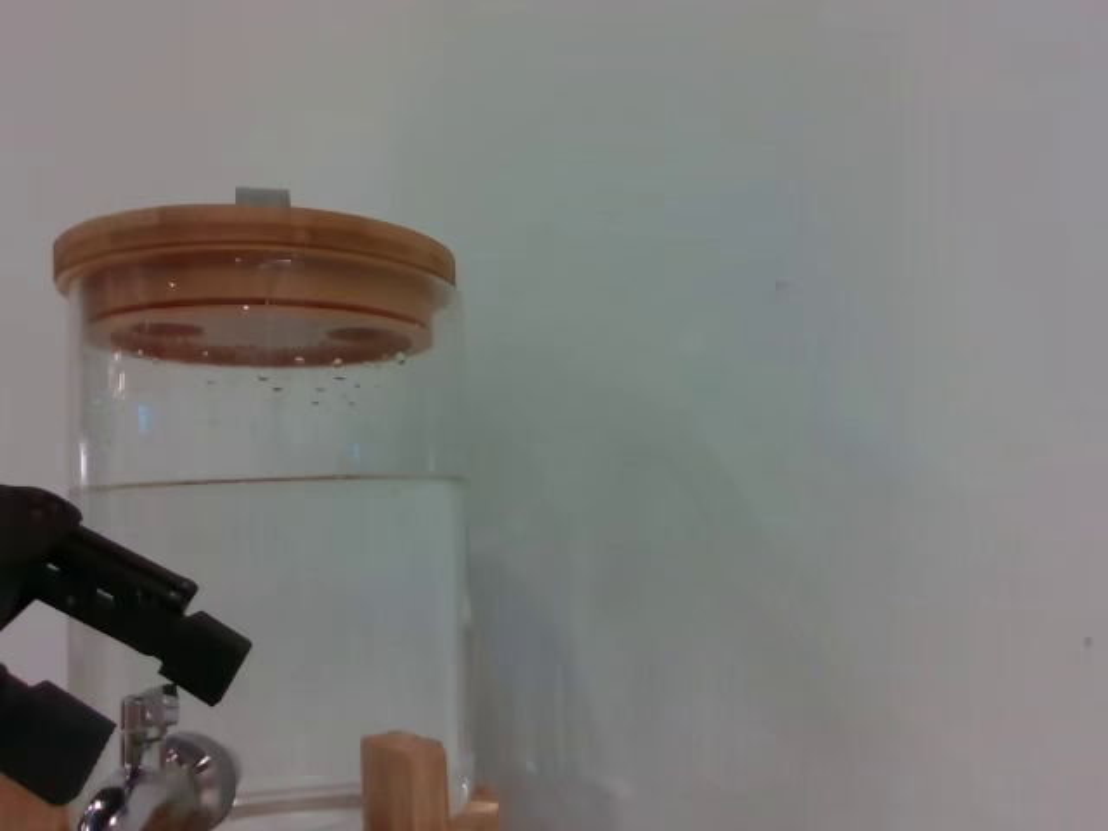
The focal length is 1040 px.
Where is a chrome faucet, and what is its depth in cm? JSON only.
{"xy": [186, 771], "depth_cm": 33.2}
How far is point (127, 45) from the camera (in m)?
0.702
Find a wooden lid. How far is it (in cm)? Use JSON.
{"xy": [128, 238], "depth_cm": 35.9}
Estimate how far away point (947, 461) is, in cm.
41.3
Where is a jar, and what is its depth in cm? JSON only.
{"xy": [267, 359], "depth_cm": 36.6}
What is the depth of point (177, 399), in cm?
36.1
